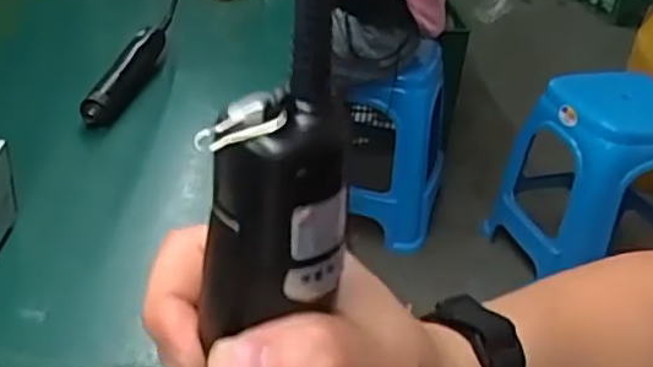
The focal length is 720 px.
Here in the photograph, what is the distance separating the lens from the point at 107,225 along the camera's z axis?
25.07 inches

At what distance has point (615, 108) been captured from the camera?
1.56m

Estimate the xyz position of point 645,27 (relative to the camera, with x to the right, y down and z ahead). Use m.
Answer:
(1.057, -0.525, 2.452)

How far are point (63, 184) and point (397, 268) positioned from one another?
1.22 m

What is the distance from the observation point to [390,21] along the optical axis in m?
1.55

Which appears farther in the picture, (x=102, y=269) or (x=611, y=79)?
(x=611, y=79)

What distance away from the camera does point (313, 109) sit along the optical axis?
19.4 cm

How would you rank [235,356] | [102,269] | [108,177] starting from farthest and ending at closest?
[108,177]
[102,269]
[235,356]

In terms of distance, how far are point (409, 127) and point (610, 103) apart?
0.44 metres

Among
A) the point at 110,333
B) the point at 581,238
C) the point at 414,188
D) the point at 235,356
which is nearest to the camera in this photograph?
the point at 235,356

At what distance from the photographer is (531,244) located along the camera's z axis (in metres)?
1.84

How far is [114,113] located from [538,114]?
47.29 inches

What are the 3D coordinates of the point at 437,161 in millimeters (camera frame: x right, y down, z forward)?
(283, -60, 1883)

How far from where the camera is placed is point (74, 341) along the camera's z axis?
51.2 cm

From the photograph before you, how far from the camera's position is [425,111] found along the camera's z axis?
1738mm

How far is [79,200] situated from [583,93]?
4.039ft

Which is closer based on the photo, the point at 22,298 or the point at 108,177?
the point at 22,298

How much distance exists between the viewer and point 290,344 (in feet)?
0.66

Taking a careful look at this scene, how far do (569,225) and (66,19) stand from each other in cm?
118.2

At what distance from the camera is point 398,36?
1524 mm

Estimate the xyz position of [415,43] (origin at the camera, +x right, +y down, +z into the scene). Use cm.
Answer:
(19.6, -31.2, 159.5)

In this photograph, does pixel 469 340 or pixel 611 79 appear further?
pixel 611 79

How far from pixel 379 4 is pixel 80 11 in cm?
63.8
